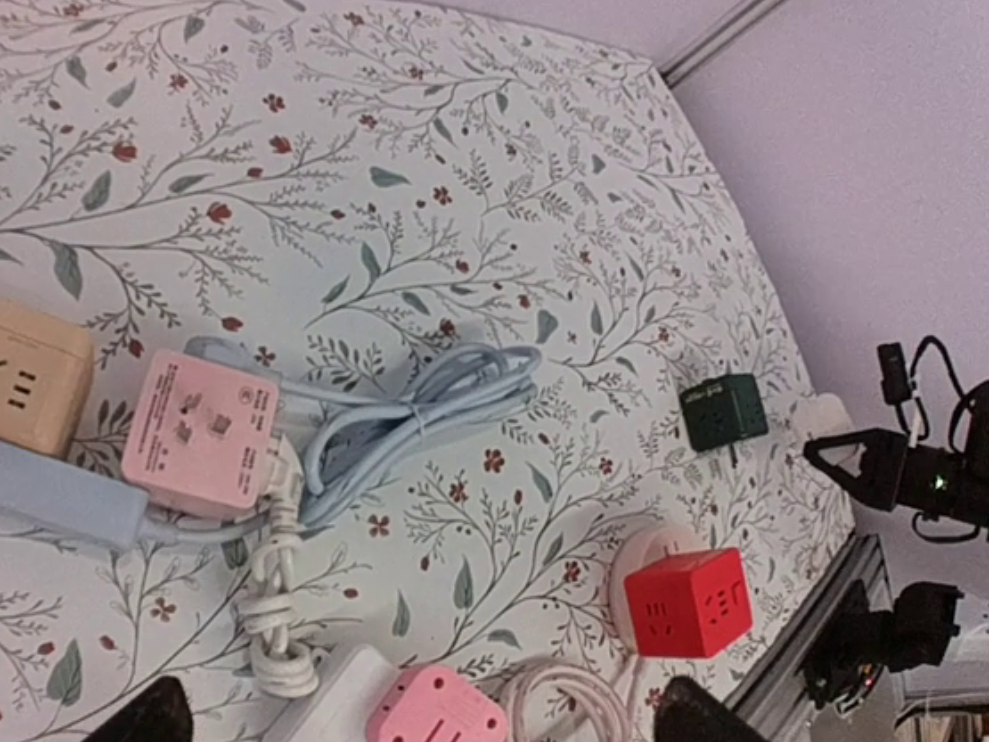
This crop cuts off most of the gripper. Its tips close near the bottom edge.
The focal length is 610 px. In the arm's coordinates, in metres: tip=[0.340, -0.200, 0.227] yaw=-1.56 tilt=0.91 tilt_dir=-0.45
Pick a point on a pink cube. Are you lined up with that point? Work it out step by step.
Pink cube: pixel (435, 732)
Going straight down, the gripper lands at: (201, 644)
Gap right in the picture ≈ 0.107 m
Gap up in the picture ≈ -0.040 m
Picture right, in the arm's axes = (cos(yaw), sin(yaw)) = (cos(-1.56), sin(-1.56)) = (0.011, -1.000)
Picture up, in the arm's axes = (-sin(yaw), cos(yaw)) = (1.000, 0.011)
Move = gap right × picture right + gap up × picture up = 0.107 × (0.011, -1.000) + (-0.040) × (1.000, 0.011) = (-0.039, -0.107) m
Goal = tip + move = (0.340, -0.200) + (-0.039, -0.107) = (0.301, -0.307) m
Distance to move = √((-0.039)² + (-0.107)²) = 0.114 m
Lined up (within 0.02 m)? 0.114 ≥ 0.02, so no
